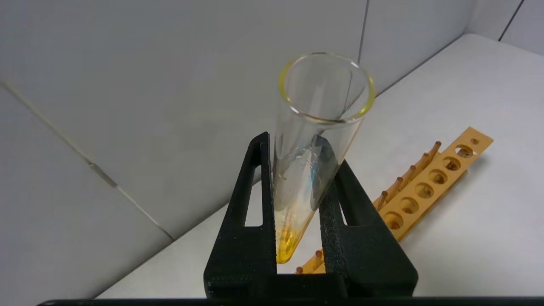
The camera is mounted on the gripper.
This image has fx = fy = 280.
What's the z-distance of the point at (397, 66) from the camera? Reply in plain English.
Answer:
It's roughly 0.567 m from the lens.
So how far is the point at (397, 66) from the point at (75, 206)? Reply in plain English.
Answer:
About 0.598 m.
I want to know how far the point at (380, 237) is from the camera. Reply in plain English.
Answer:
That's 0.076 m.
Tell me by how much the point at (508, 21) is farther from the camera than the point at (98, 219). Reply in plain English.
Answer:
Looks like 0.294 m.
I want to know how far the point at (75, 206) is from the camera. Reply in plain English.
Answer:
I'd say 0.298 m.
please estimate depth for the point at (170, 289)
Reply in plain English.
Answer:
It's 0.384 m away.
